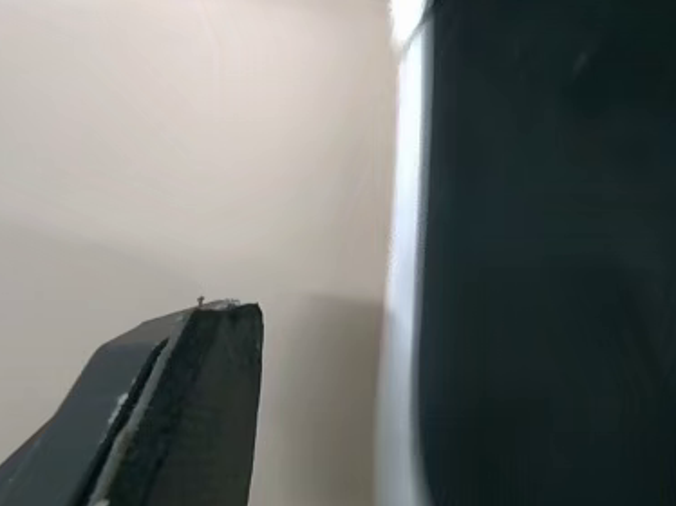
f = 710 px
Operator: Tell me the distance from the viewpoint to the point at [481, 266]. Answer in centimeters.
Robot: 10.3
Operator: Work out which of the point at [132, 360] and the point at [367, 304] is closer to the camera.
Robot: point at [132, 360]
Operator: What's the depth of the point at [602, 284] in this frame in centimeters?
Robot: 10.2
